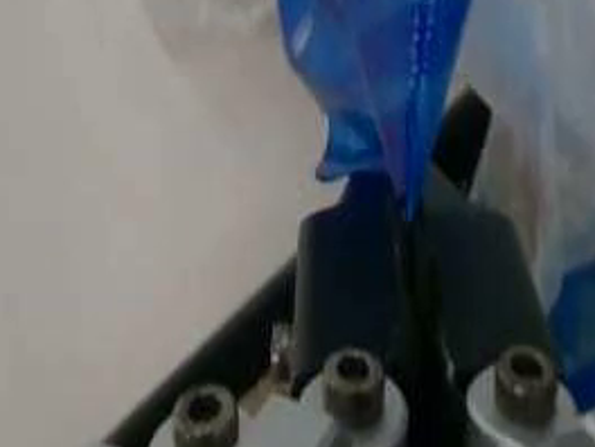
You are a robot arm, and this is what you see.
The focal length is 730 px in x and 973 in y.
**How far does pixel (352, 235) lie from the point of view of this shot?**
0.115 m

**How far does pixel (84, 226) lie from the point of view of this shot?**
0.504 m

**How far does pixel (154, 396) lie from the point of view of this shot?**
0.556 m

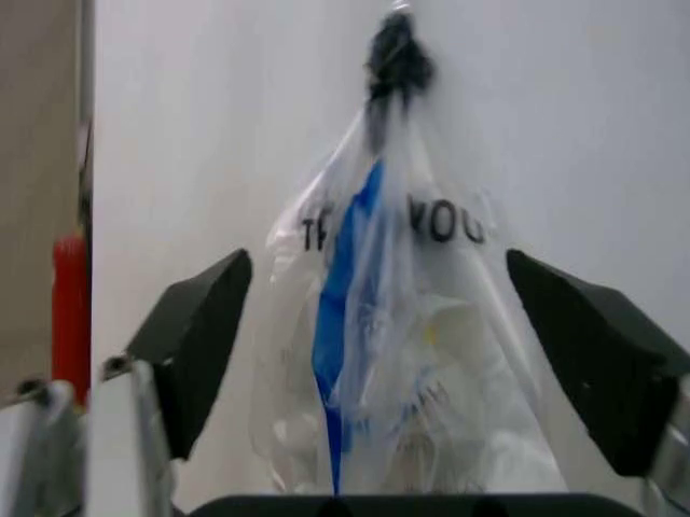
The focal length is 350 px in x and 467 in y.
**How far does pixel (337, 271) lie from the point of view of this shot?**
0.317 m

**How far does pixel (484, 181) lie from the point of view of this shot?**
0.360 m

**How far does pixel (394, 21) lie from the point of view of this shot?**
0.380 m

